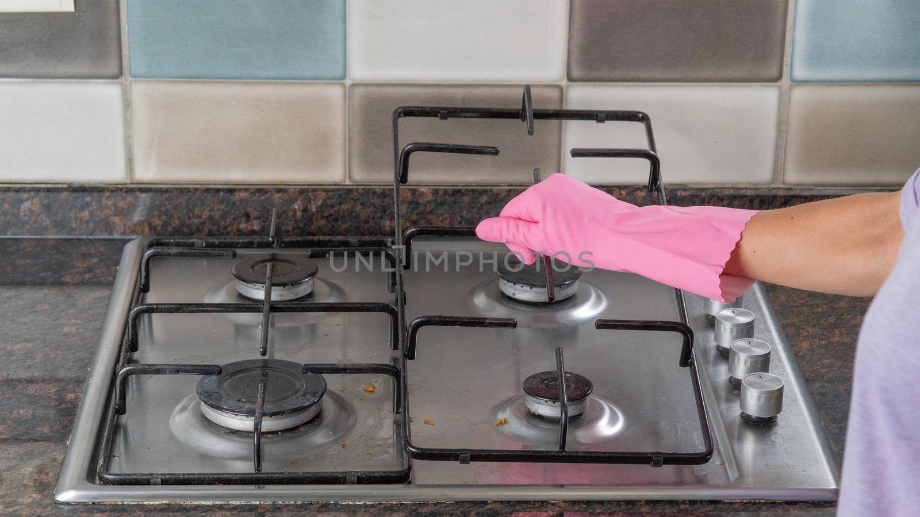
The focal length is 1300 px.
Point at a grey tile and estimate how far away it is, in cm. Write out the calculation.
Position in the image: (452, 131)
Opposite edges: (349, 131), (560, 137)
Size in pixels = √((560 - 349)² + (137 - 131)²) = 211 px
Actual size ≈ 21.1 cm
Distance = focal length · actual size / size in pixels = 1300 · 21.1 / 211 = 130.0 cm
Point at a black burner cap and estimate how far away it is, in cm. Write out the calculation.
Position in the image: (246, 387)
Opposite edges: (198, 388), (325, 386)
Size in pixels = √((325 - 198)² + (388 - 386)²) = 127 px
Actual size ≈ 9.8 cm
Distance = focal length · actual size / size in pixels = 1300 · 9.8 / 127 = 100.3 cm
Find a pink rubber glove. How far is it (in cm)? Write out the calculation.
Position in the image: (622, 236)
Opposite edges: (484, 220), (752, 281)
Size in pixels = √((752 - 484)² + (281 - 220)²) = 275 px
Actual size ≈ 22.1 cm
Distance = focal length · actual size / size in pixels = 1300 · 22.1 / 275 = 104.5 cm
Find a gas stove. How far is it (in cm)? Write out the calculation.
Position in the image: (430, 374)
Opposite edges: (94, 363), (806, 391)
Size in pixels = √((806 - 94)² + (391 - 363)²) = 713 px
Actual size ≈ 57.1 cm
Distance = focal length · actual size / size in pixels = 1300 · 57.1 / 713 = 104.1 cm
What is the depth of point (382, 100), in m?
1.276
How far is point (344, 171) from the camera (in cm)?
130.4
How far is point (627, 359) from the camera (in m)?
1.117
